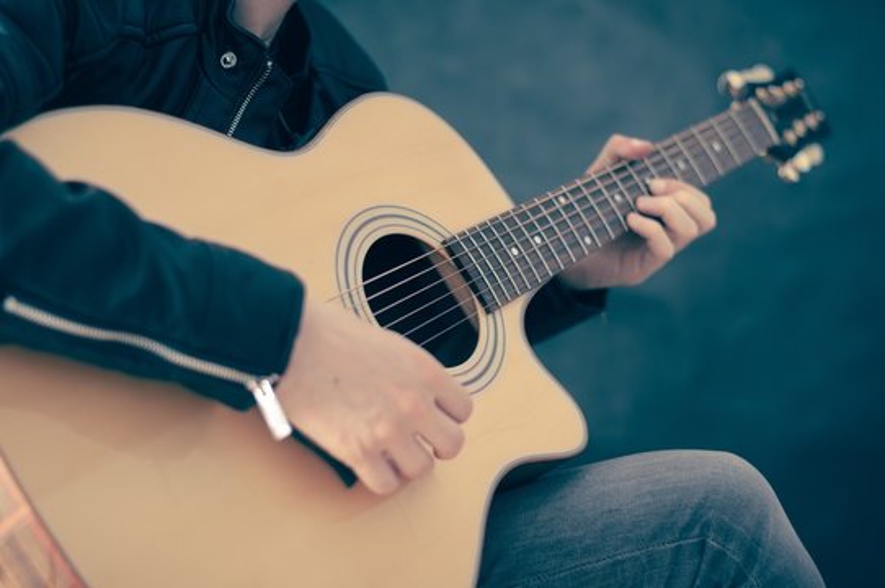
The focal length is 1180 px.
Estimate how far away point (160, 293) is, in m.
0.73
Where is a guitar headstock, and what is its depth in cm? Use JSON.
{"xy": [782, 116], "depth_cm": 119.0}
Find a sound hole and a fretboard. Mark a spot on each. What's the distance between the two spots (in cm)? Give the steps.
Sound hole: at (420, 298), depth ≈ 94.5 cm
Fretboard: at (598, 208), depth ≈ 102.8 cm
Offset in the image plane ≈ 17.2 cm
Depth offset = 102.8 - 94.5 = 8.3 cm
Distance = sqrt(offset in the image plane^2 + depth offset^2) = sqrt(17.2^2 + 8.3^2) = 19.1 cm
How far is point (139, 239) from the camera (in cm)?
73.3
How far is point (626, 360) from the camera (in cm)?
134.4
